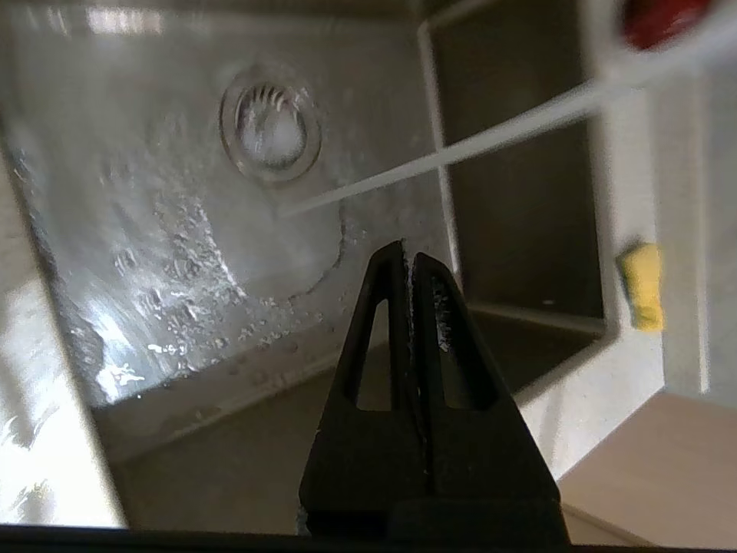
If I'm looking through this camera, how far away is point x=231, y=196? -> 532 mm from the camera.
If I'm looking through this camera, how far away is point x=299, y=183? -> 582 mm from the camera.
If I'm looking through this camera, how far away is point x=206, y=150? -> 512 mm from the camera.
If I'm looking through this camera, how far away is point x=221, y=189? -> 524 mm from the camera.
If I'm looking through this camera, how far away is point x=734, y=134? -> 539 mm from the camera.
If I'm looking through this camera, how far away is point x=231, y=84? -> 524 mm from the camera.
